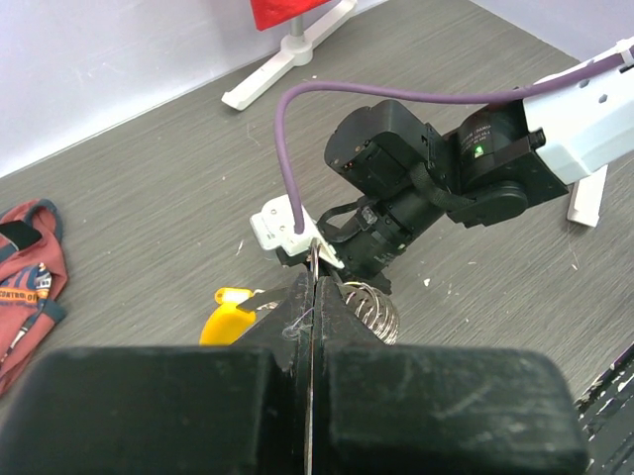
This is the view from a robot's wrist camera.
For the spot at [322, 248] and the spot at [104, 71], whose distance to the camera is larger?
spot at [104, 71]

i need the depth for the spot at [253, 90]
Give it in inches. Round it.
25

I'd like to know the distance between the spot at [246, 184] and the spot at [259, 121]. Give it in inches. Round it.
5

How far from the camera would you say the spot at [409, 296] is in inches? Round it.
18

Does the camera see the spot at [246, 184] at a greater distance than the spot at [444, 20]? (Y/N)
N

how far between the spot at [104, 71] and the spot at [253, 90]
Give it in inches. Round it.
9

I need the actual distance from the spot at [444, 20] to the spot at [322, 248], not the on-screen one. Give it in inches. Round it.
26

